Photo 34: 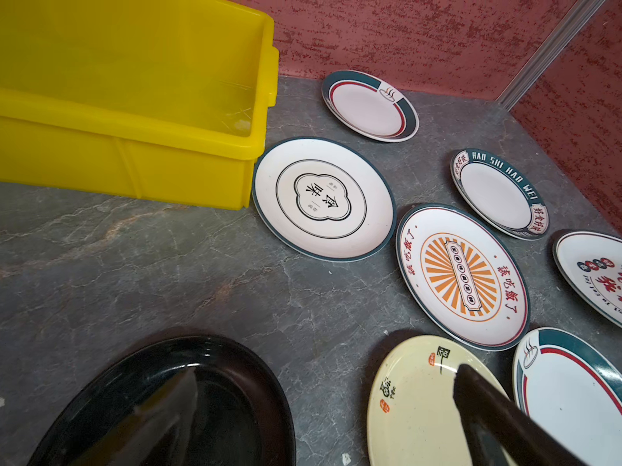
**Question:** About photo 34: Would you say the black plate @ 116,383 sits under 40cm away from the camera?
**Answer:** yes

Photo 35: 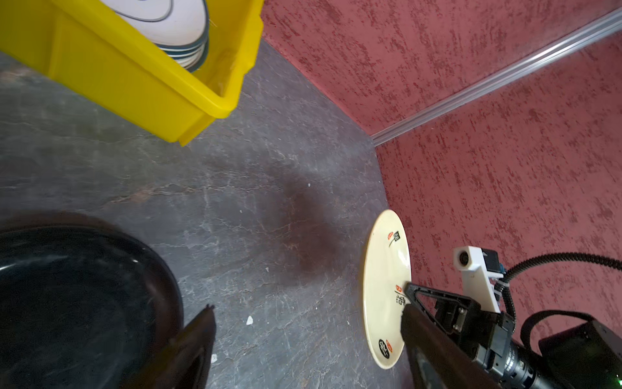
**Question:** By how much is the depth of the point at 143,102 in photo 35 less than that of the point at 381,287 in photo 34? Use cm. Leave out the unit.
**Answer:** 9.3

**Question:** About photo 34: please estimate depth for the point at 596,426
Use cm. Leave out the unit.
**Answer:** 25.8

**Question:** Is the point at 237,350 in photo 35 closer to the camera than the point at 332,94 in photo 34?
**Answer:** yes

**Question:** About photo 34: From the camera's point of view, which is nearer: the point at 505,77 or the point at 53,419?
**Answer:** point at 53,419

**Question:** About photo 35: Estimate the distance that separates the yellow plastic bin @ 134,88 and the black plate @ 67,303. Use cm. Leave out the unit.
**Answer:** 15.7

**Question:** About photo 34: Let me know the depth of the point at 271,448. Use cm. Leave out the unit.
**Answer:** 18.6

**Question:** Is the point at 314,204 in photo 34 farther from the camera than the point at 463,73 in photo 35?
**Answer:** no

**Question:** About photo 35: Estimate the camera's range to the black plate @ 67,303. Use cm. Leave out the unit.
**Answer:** 14.7

